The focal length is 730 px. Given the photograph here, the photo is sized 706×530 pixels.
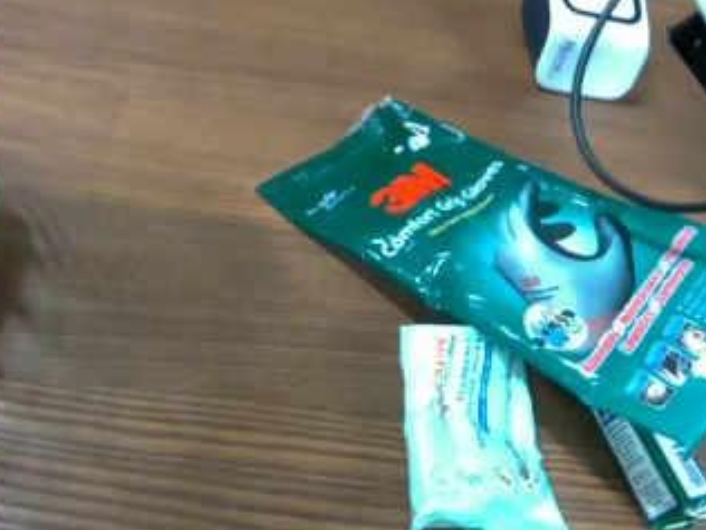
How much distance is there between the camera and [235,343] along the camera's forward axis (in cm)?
39.6

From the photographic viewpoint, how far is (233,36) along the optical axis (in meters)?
0.557

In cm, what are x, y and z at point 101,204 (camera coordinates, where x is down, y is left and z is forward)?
(-3.6, 15.0, 43.3)

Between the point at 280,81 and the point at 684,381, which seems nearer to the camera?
the point at 684,381

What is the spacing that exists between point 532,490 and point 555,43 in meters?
0.367

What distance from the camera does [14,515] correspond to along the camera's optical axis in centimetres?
32.2

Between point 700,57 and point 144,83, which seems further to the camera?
point 144,83

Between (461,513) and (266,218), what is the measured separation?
0.694 ft

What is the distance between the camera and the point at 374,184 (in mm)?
466

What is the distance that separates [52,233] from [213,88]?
166mm

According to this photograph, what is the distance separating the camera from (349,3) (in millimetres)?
619

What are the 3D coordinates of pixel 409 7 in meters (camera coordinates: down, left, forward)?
(-0.230, -0.051, 0.634)

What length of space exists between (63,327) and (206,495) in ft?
0.382

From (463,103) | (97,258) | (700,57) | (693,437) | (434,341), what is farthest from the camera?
(463,103)

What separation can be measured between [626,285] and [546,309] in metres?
0.046

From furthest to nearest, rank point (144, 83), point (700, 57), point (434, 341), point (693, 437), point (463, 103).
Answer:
point (463, 103) > point (144, 83) > point (700, 57) > point (434, 341) > point (693, 437)

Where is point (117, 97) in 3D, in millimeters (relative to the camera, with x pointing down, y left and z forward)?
(-115, 161, 491)

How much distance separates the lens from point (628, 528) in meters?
0.377

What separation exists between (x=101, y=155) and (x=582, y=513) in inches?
13.67

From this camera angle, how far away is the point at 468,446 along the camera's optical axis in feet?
1.153

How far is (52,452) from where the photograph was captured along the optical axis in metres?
0.342

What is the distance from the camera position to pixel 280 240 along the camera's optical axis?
1.457 ft

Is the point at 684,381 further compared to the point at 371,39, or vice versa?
the point at 371,39
